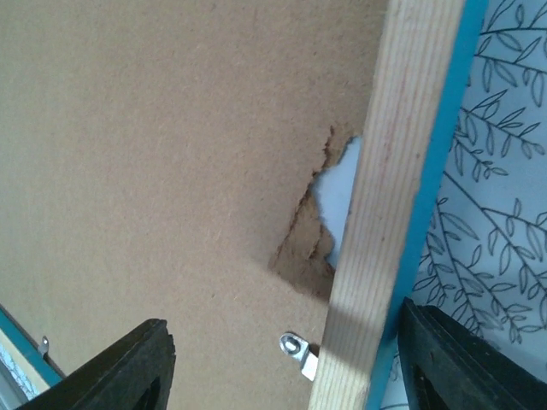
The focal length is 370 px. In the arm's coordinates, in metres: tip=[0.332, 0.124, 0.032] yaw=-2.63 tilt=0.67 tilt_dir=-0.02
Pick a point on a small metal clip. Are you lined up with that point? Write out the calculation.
Small metal clip: at (294, 345)
Where the gripper would land if it went straight down: (319, 314)
Offset right in the picture ≈ -0.009 m
Offset up in the picture ≈ -0.012 m
Picture right, in the arm's axes = (cos(yaw), sin(yaw)) = (cos(-2.63), sin(-2.63)) = (-0.872, -0.490)
Picture up, in the arm's axes = (-sin(yaw), cos(yaw)) = (0.490, -0.872)
Move = offset right × picture right + offset up × picture up = -0.009 × (-0.872, -0.490) + (-0.012) × (0.490, -0.872) = (0.002, 0.015) m
Goal = tip + move = (0.332, 0.124) + (0.002, 0.015) = (0.334, 0.139) m
Distance to move = √(0.002² + 0.015²) = 0.015 m
Lined up (within 0.02 m)? 0.015 < 0.02, so yes
